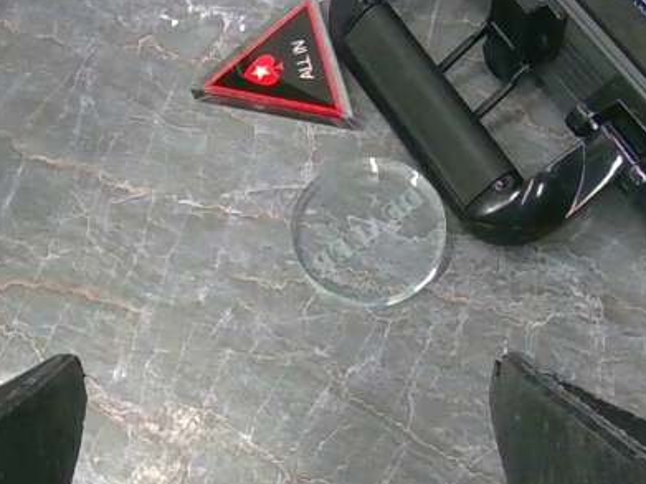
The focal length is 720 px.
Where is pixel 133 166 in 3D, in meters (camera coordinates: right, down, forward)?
(-0.079, -0.031, 0.294)

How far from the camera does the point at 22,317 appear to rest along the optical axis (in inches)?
10.73

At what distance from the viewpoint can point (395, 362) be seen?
9.94 inches

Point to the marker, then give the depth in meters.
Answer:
(275, 68), 0.298 meters

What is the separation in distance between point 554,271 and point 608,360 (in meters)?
0.04

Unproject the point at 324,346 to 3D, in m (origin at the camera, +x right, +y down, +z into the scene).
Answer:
(0.000, 0.038, 0.257)

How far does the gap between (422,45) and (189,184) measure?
0.11 meters

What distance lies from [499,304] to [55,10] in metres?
0.24

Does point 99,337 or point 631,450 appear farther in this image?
point 99,337

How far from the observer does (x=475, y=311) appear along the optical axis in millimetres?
257

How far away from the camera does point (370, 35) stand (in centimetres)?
28.1

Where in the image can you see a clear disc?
(367, 233)

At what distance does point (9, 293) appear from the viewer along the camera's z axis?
277mm

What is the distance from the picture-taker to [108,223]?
0.28 m

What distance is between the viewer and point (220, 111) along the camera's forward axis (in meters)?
0.30

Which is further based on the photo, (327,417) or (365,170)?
(365,170)

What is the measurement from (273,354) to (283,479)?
0.146 feet

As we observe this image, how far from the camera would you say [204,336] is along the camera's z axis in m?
0.26

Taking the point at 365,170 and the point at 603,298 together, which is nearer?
the point at 603,298
